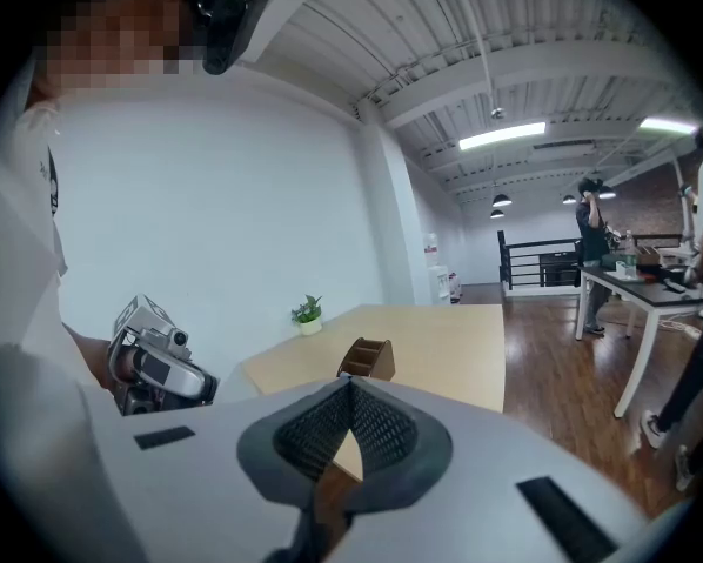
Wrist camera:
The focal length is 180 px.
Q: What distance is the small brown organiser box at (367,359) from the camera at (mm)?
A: about 457 millimeters
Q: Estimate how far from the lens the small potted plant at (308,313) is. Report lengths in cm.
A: about 96.8 centimeters
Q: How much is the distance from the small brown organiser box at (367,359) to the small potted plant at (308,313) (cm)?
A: about 58.5 centimeters
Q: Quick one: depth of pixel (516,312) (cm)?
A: about 198.8 centimeters
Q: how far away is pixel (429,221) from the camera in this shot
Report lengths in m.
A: about 2.951 meters
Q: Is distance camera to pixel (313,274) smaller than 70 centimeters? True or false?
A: false
